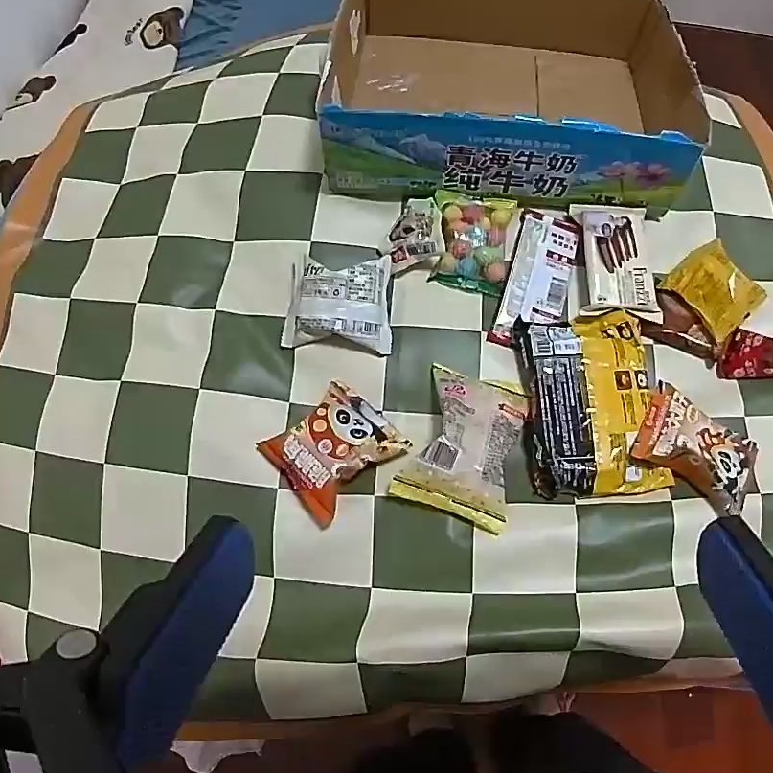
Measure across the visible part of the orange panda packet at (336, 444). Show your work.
Actual size ≈ 8.4 cm
Edges: (290, 488), (373, 409)
Size in the image = sqrt((373 - 290)^2 + (488 - 409)^2) = 115 px
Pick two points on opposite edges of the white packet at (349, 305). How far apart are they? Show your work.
Actual size ≈ 7.7 cm
Edges: (290, 304), (389, 306)
Size in the image = sqrt((389 - 290)^2 + (306 - 304)^2) = 99 px
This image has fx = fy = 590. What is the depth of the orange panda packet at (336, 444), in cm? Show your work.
Distance from the camera = focal length * actual size / size in the image = 590 * 8.4 / 115 = 43.1 cm
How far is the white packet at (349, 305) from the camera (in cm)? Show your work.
Distance from the camera = focal length * actual size / size in the image = 590 * 7.7 / 99 = 45.9 cm
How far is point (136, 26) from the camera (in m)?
1.018
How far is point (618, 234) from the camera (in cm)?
48.2
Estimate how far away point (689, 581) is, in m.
0.385
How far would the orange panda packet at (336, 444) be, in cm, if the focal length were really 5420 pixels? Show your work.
Distance from the camera = focal length * actual size / size in the image = 5420 * 8.4 / 115 = 395.9 cm
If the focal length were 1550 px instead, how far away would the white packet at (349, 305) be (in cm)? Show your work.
Distance from the camera = focal length * actual size / size in the image = 1550 * 7.7 / 99 = 120.6 cm
